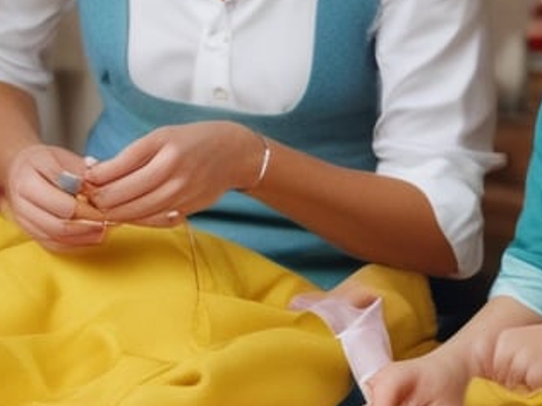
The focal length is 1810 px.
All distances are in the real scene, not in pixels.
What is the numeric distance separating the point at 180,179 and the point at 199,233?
140 millimetres

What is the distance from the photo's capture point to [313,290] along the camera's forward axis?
167 centimetres

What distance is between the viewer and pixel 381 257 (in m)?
1.69

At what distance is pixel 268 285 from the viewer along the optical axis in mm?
1651

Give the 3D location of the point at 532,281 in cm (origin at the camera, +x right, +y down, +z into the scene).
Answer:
(22, 7, 159)

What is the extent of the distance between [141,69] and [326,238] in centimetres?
25

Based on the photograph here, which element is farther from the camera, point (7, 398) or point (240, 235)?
point (240, 235)

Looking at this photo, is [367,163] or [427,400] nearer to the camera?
[427,400]

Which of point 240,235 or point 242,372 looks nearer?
point 242,372

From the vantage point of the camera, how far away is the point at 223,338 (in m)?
1.50

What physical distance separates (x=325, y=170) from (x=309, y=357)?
235mm

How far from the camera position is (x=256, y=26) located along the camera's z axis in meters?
1.71

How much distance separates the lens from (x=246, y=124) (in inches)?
68.1

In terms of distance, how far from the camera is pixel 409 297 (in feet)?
5.51

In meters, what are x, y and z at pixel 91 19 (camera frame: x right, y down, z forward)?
(-0.18, -0.18, 1.79)

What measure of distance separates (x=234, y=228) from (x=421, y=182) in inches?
7.3

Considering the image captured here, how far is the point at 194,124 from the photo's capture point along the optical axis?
1547mm

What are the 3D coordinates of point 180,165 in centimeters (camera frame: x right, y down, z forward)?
(-7, -3, 150)

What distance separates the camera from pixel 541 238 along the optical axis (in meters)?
1.59

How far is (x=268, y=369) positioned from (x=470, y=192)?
0.39 metres

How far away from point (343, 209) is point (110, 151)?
294 mm
